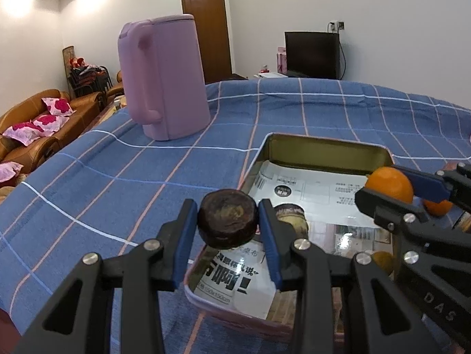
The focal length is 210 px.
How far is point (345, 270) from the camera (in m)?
0.062
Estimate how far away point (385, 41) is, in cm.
95.1
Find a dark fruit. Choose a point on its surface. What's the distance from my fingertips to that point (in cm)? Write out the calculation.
Where the fingertips would meet: pixel (226, 206), depth ~ 13.1 cm
Dark fruit: pixel (227, 218), depth ~ 11.2 cm
Ahead = object depth - fingertip depth = 11.2 - 13.1 = -1.9 cm
Right of the fingertips ~ 0.1 cm
Down from the fingertips ~ 0.2 cm
Total distance = sqrt(ahead**2 + right**2 + down**2) = sqrt((-1.9)**2 + 0.1**2 + 0.2**2) = 1.9 cm
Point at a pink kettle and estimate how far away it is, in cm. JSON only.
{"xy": [164, 79], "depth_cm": 31.2}
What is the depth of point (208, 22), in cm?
367.2
